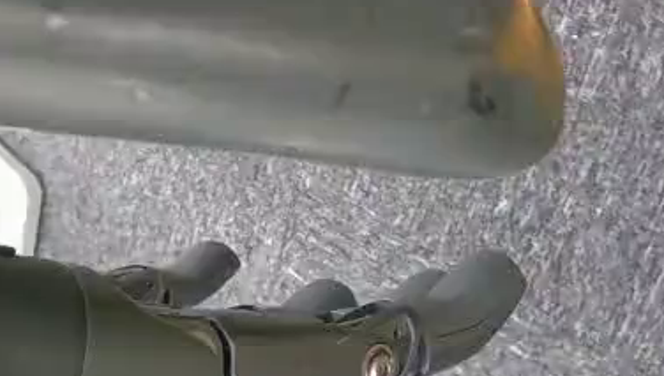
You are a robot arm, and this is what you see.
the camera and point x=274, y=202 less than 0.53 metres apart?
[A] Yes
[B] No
B
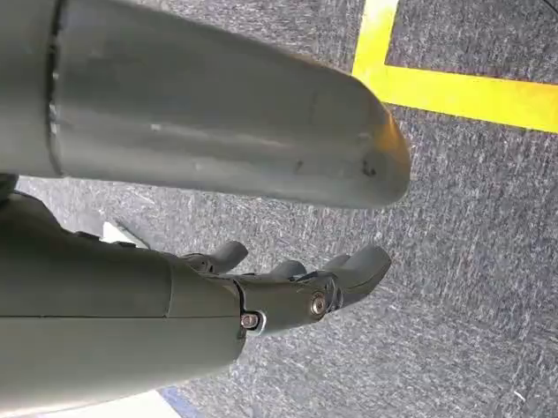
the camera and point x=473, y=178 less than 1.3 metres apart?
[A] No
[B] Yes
B
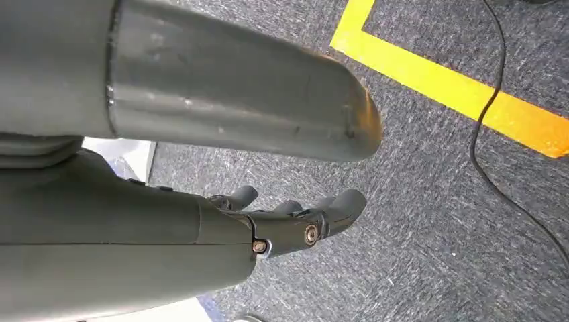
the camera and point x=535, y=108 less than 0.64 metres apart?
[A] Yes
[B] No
A
